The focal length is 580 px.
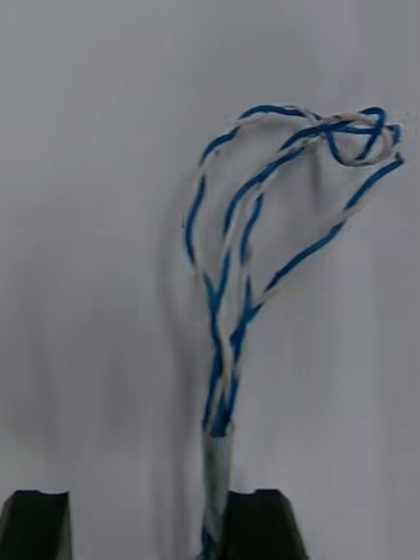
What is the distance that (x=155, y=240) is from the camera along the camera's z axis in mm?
113

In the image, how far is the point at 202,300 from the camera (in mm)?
116

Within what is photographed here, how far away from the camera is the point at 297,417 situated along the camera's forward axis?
0.124 meters

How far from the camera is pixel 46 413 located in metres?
0.119

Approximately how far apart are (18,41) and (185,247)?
0.165 feet

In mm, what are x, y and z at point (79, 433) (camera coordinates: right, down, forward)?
(-27, 32, 121)

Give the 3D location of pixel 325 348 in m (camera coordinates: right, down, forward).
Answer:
(0.023, 0.014, 0.121)

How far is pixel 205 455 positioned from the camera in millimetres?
124

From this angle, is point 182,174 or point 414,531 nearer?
point 182,174

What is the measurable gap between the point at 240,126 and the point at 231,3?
0.074 feet

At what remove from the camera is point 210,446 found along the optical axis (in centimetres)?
12.4

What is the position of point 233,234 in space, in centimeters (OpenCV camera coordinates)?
(0.4, -0.9, 11.4)

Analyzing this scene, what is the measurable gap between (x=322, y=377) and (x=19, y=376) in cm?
6.2

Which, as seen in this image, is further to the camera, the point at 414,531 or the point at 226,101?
the point at 414,531

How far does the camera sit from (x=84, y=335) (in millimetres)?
116

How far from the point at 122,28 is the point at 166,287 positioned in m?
0.050

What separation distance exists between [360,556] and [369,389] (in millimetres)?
38

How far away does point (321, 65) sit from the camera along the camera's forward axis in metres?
0.108

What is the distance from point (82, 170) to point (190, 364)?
4.5 cm

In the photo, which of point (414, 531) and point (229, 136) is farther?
point (414, 531)

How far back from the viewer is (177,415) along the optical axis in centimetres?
12.2
